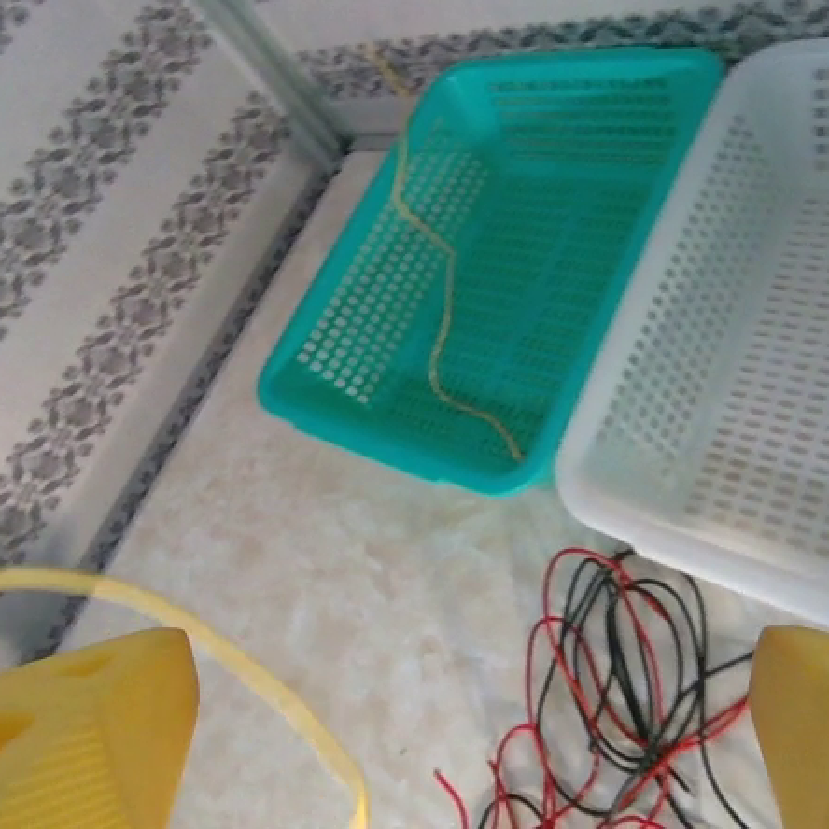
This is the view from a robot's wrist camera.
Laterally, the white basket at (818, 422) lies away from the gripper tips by 21.8 cm to the right.
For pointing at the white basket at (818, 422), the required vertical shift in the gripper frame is down.
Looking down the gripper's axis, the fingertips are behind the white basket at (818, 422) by 33.1 cm.
